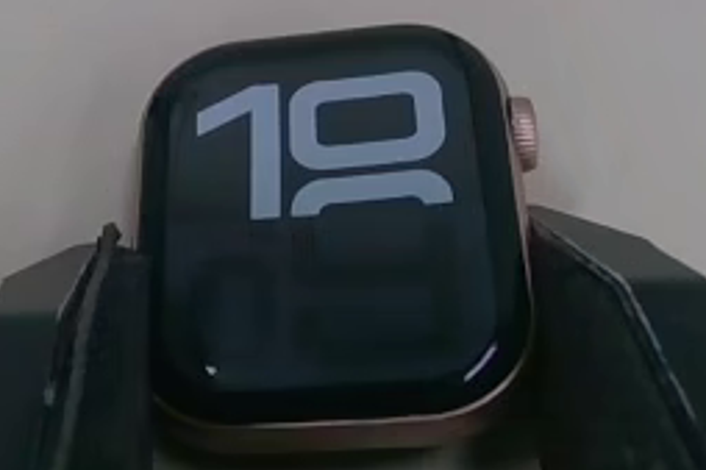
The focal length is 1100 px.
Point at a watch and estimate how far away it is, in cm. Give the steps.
Pixel: (329, 229)
Opposite edges: (330, 34), (349, 448)
Size in pixels = √((349 - 330)² + (448 - 34)²) = 414 px
Real size ≈ 3.7 cm
Depth = focal length × real size / size in pixels = 1100 × 3.7 / 414 = 9.8 cm
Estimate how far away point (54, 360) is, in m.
0.07
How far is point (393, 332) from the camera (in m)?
0.09
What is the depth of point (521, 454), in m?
0.09
